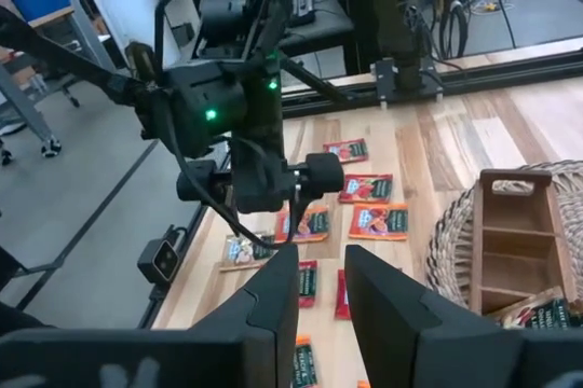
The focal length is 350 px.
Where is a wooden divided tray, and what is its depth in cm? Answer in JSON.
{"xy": [520, 254], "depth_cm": 36.8}
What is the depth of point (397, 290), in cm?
7.4
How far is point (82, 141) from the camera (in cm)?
330.7
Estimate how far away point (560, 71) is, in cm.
63.5
